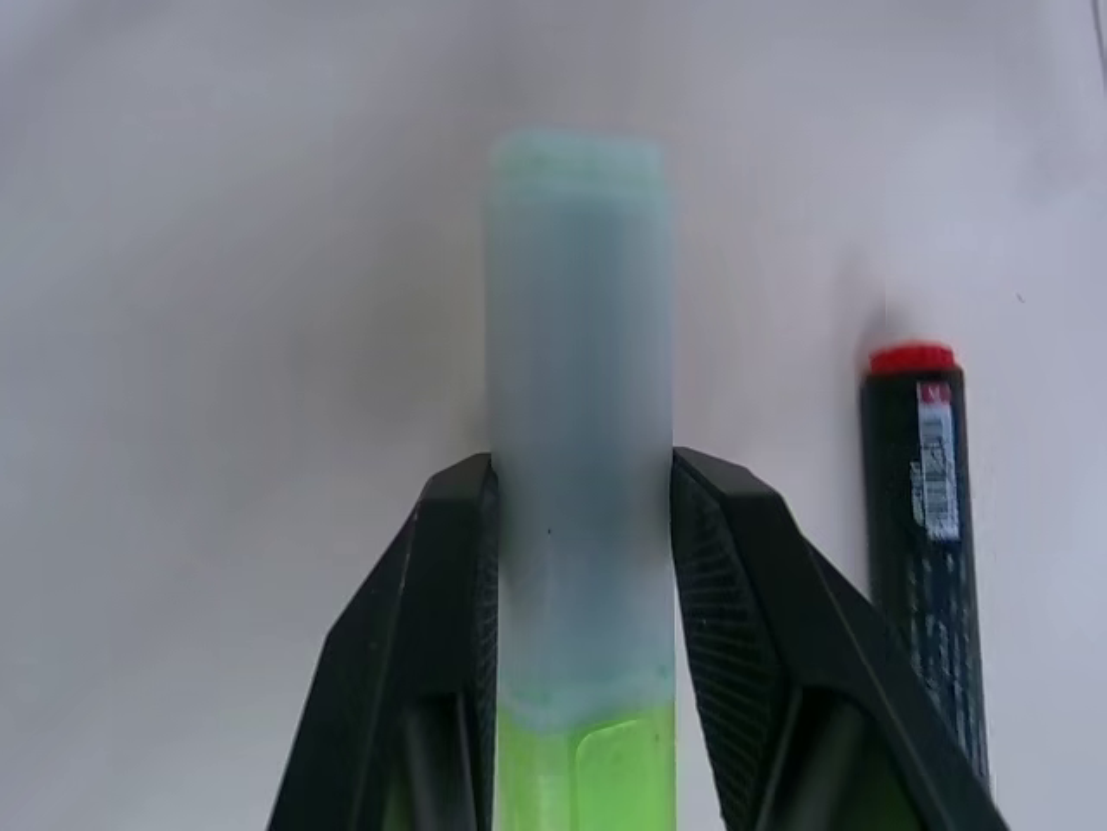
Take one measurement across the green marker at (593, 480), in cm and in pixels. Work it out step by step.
Physical size ≈ 2.2 cm
Opposite edges: (500, 482), (666, 480)
Size in the image = √((666 - 500)² + (482 - 480)²) = 166 px
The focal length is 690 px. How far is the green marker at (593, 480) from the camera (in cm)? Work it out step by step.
Distance from the camera = focal length × physical size / size in the image = 690 × 2.2 / 166 = 9.1 cm
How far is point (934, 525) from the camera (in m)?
0.144
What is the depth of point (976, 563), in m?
0.162
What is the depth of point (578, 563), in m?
0.089
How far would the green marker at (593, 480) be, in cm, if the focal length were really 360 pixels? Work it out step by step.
Distance from the camera = focal length × physical size / size in the image = 360 × 2.2 / 166 = 4.8 cm
